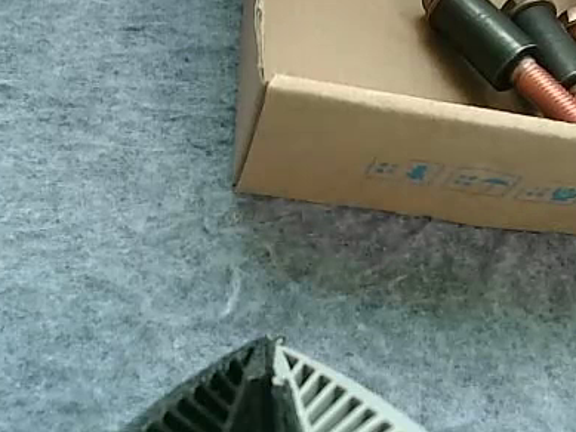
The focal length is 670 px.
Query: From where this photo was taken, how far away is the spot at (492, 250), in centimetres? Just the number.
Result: 20.0
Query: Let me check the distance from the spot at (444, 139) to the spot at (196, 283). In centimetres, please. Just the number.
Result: 7.4
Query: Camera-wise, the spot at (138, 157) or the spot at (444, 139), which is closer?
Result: spot at (444, 139)
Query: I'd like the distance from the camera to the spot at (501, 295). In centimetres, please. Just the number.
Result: 19.3
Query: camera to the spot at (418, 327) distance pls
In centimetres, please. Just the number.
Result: 18.4
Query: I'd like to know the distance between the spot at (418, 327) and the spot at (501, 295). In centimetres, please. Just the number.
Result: 2.9
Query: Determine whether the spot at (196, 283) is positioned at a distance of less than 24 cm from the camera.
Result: Yes
